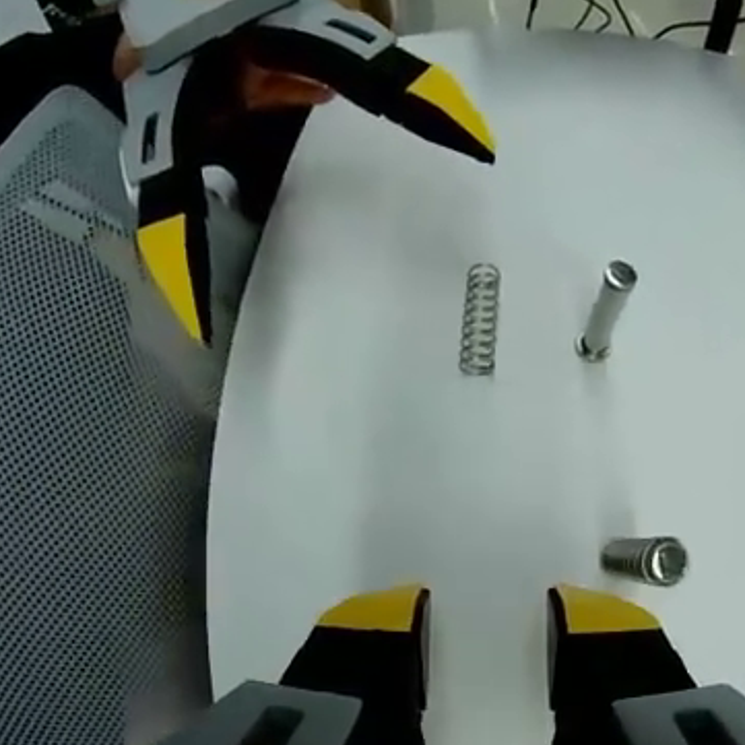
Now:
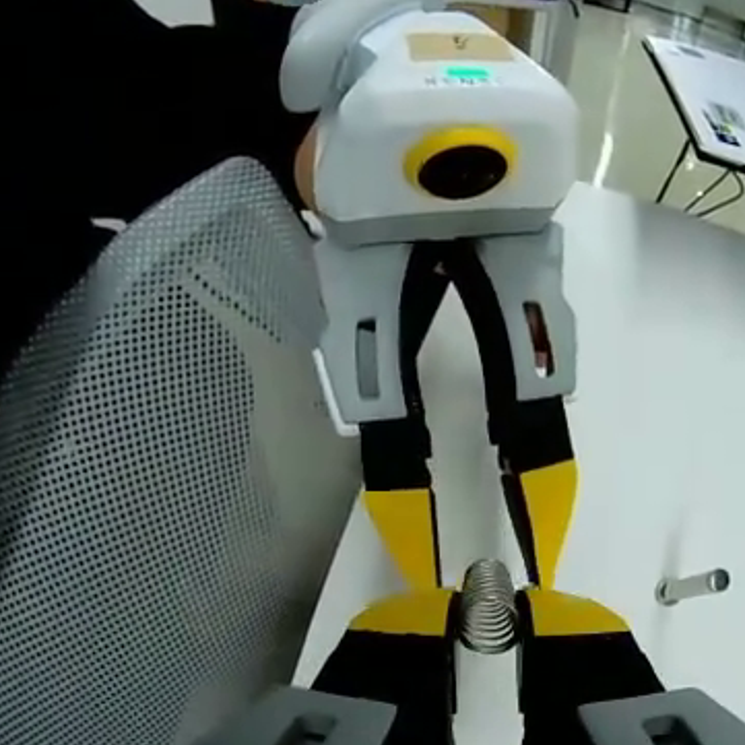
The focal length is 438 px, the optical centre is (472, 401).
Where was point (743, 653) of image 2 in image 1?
[723, 403]
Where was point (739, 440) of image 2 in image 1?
[635, 185]
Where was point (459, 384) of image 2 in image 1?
[313, 218]
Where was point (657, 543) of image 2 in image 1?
[561, 295]
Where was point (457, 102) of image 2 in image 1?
moved
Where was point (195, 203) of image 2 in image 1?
[29, 138]
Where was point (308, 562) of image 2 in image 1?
[206, 440]
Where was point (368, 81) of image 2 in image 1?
moved
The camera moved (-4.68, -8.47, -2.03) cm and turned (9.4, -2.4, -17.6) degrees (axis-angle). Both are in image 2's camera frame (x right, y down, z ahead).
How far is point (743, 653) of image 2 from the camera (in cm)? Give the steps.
Same point in image 1: (723, 403)
Lens distortion: too large to triangulate
Depth: about 19.2 cm
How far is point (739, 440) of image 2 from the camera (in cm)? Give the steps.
Same point in image 1: (635, 185)
Lens distortion: too large to triangulate
Depth: about 26.5 cm
